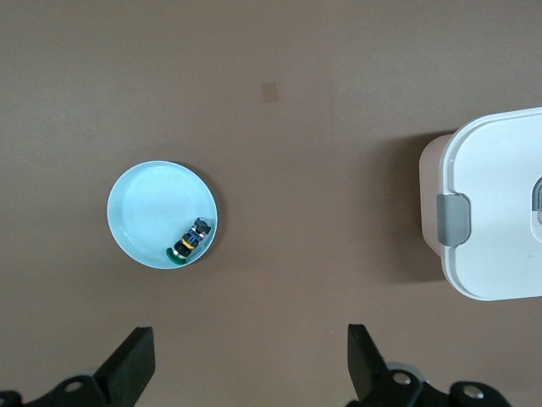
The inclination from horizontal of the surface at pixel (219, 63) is 0°.
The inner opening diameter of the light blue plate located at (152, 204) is 6.9 inches.
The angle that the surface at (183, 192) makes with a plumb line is 88°.
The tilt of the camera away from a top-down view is 10°.
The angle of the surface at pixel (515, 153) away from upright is 89°.
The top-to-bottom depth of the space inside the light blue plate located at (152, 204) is 0.6 inches.
